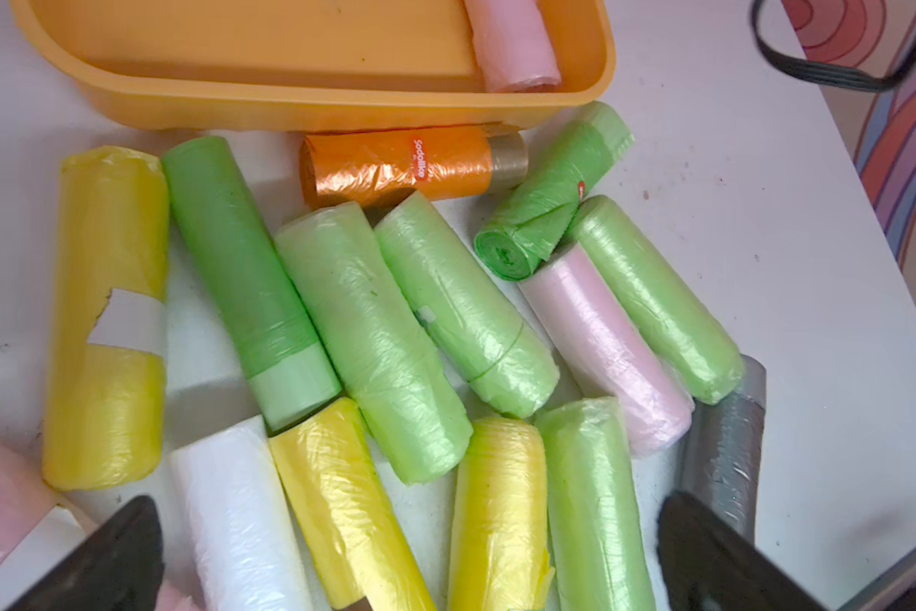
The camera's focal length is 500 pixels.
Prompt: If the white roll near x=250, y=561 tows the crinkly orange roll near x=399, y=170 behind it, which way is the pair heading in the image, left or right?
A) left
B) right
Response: A)

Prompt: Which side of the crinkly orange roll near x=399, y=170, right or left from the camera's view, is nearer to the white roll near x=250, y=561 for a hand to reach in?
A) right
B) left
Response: B)

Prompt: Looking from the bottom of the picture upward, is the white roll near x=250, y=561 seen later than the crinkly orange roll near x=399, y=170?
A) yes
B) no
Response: B)

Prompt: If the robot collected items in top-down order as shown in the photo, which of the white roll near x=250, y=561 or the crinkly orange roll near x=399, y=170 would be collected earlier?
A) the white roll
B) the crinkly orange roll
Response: B)

